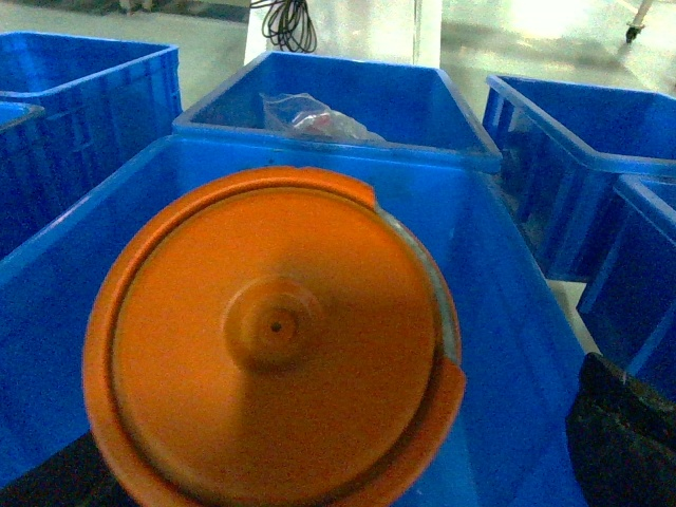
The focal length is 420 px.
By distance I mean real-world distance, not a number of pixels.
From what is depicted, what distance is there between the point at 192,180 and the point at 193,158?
2.4cm

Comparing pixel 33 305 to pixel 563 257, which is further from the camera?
pixel 563 257

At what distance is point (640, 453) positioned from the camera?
73mm

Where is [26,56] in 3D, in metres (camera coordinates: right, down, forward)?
(-0.627, -0.408, 0.843)

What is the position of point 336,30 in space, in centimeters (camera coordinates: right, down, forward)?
(-2.0, -55.4, 101.1)

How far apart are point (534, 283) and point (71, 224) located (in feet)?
1.015

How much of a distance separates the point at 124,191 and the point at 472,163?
1.067ft

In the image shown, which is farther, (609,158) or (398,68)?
(398,68)

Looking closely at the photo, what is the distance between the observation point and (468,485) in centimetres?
31.8

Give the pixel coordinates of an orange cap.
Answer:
(276, 338)

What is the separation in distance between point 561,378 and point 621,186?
11.94 inches

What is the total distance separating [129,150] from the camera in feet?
2.251

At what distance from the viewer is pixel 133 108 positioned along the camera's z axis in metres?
0.691

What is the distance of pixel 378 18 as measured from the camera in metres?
0.997

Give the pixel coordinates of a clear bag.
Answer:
(307,115)

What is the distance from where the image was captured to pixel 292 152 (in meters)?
0.431

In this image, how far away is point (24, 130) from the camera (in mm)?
437

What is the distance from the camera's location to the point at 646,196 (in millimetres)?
397

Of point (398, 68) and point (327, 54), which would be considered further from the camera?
point (327, 54)
